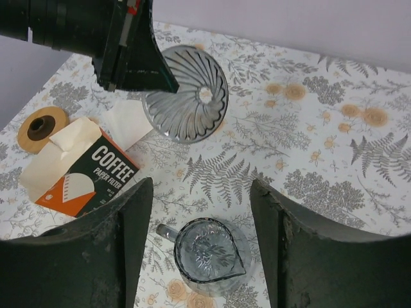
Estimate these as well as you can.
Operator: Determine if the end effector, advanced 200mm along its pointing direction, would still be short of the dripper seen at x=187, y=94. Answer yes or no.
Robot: no
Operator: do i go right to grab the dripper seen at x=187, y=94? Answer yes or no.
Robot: no
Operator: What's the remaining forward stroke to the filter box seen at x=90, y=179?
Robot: 145mm
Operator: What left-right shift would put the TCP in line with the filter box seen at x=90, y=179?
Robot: left 178mm
